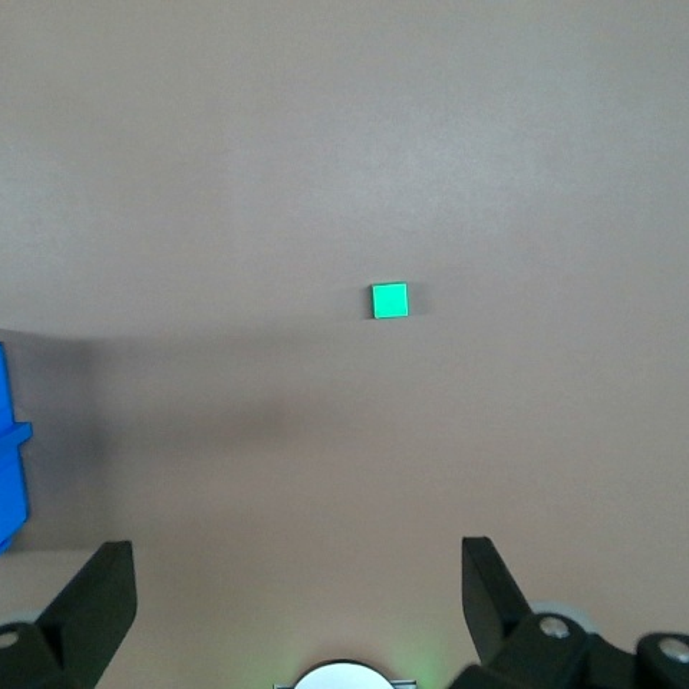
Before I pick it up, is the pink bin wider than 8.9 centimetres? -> I can't answer that: there isn't a pink bin in the photo.
What's the grasp width for the green cube, in centimetres? -> 4.3 centimetres
